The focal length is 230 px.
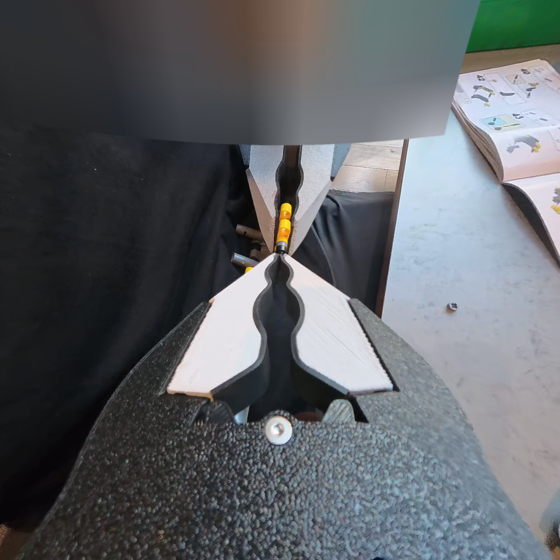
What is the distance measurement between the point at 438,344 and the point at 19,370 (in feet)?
0.798

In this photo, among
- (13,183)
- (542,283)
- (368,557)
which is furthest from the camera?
(542,283)

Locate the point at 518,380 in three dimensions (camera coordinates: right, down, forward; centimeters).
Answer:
(17.2, 7.2, 16.9)

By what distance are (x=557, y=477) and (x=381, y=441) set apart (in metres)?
0.200

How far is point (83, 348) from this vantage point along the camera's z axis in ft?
0.339

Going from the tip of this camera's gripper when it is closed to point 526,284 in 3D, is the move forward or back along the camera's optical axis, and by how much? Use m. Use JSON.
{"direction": "forward", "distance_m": 0.043}

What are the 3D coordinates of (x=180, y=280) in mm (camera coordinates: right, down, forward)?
(-63, 0, 149)

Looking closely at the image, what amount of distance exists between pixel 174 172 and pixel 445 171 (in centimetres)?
27.2

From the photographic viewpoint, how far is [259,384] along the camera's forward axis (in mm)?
72

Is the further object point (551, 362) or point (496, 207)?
point (496, 207)

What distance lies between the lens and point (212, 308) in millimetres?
92

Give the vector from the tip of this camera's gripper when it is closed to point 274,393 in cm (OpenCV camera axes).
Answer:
(-0.5, 13.2, 9.2)

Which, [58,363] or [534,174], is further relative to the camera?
[534,174]

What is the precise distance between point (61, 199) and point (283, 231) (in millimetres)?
111

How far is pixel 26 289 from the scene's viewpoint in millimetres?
88

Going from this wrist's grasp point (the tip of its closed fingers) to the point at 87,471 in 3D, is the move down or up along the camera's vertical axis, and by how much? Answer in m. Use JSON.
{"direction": "down", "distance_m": 0.053}

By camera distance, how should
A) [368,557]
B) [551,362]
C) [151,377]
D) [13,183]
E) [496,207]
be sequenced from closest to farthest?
[368,557], [151,377], [13,183], [551,362], [496,207]

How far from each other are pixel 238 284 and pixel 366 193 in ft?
1.119

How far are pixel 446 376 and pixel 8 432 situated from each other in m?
0.242

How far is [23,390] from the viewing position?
8.7 centimetres

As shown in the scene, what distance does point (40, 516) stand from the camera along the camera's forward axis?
12.4 centimetres

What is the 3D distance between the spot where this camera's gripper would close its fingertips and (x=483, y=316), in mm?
174

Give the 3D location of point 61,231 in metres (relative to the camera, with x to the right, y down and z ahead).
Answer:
(-0.092, -0.020, 0.099)

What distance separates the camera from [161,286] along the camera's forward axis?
0.134 m

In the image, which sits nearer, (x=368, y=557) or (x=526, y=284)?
(x=368, y=557)

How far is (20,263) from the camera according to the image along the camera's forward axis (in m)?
0.088

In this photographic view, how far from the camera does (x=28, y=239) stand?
90 mm
